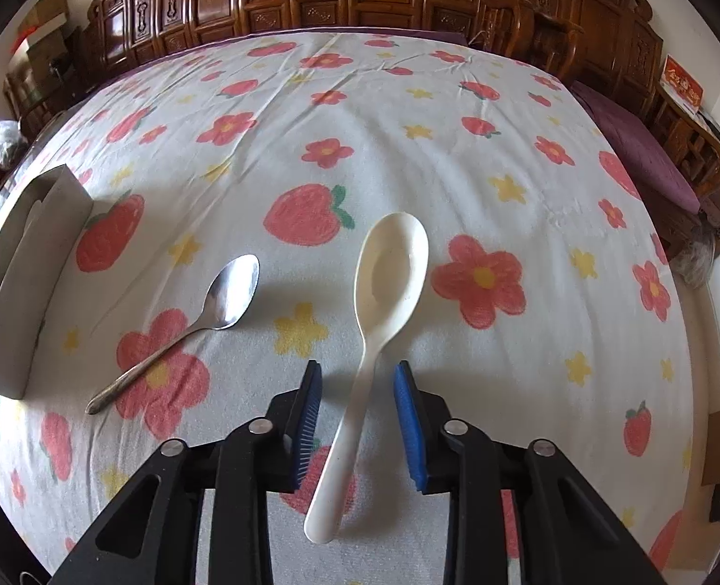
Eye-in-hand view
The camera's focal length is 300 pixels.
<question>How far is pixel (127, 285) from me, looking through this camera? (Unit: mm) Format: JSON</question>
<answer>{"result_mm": 148}</answer>
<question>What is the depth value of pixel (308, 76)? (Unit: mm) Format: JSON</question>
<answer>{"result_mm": 267}</answer>
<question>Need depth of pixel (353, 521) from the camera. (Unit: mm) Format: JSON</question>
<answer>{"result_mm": 98}</answer>
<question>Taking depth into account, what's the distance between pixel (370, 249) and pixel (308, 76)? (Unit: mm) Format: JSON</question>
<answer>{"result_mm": 262}</answer>
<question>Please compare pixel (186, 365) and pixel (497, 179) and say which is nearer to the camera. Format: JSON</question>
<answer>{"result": "pixel (186, 365)"}</answer>
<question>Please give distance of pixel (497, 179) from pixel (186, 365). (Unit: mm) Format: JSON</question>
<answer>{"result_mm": 229}</answer>
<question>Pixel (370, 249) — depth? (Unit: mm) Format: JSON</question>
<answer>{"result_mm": 144}</answer>
